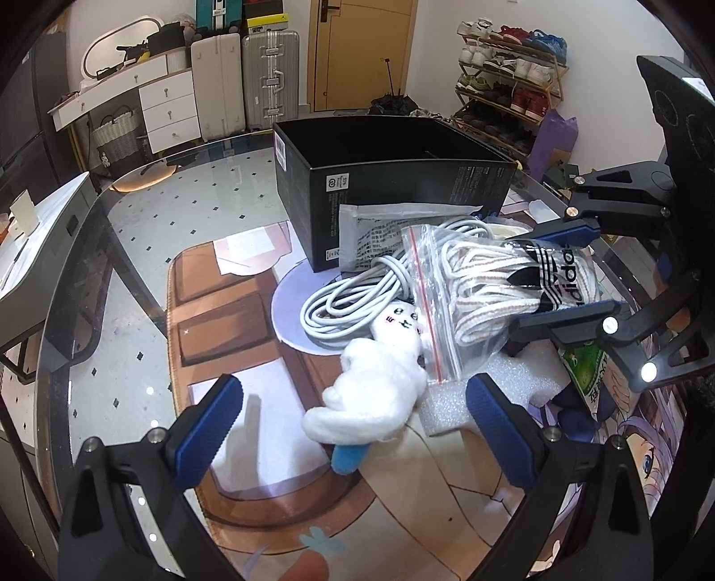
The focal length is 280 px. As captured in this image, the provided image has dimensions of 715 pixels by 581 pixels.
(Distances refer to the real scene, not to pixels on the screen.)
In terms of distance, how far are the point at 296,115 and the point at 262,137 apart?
4.732ft

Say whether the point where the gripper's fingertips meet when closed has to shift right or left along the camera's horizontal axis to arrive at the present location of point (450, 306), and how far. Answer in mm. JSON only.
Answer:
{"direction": "right", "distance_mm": 42}

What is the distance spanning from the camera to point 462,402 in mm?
116

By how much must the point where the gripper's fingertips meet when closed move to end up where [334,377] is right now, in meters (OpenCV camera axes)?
(-0.011, 0.007, 0.007)

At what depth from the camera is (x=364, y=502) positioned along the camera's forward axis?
99 millimetres

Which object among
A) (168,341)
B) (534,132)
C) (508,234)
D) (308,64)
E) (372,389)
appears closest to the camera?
(372,389)

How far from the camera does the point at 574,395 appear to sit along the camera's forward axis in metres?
0.127

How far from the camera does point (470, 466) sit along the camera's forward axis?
0.110 m

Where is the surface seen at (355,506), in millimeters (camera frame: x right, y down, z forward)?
(0, 94, 97)

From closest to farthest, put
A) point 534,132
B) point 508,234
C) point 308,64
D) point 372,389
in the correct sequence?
point 372,389 < point 508,234 < point 534,132 < point 308,64

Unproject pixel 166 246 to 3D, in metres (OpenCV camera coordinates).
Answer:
(-0.176, -0.047, 0.207)

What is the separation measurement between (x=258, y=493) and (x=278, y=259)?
0.487ft

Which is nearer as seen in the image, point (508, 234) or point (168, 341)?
point (168, 341)

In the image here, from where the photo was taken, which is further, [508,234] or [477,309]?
[508,234]

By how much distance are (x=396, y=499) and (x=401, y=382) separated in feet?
0.204

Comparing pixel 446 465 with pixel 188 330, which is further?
pixel 188 330

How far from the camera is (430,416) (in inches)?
4.64

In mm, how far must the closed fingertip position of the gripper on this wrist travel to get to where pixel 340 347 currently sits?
22

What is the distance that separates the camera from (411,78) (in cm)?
186.3

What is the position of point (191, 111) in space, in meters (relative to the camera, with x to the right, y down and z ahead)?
(-0.975, -1.103, 1.131)

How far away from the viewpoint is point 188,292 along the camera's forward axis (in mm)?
163

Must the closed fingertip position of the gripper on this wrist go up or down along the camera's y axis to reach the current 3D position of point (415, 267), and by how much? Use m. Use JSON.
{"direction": "up", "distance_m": 0.049}

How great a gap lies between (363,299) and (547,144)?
1.477 meters

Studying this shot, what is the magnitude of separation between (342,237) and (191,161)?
37.6 centimetres

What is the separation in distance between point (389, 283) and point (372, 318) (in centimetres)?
2.1

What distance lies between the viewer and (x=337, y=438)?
0.293ft

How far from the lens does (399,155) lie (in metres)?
0.263
